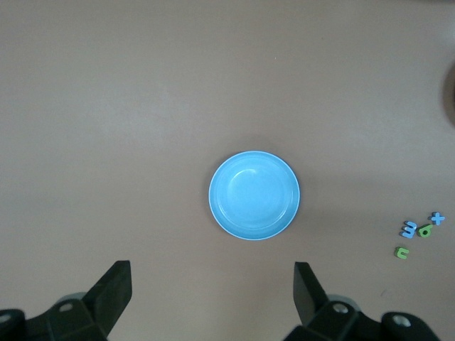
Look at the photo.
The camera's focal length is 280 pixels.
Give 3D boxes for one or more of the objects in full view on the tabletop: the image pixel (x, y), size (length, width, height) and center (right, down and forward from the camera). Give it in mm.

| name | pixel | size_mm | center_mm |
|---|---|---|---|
| blue plate | [254, 195] | [194, 194, 21] | [60, 56, 622] |

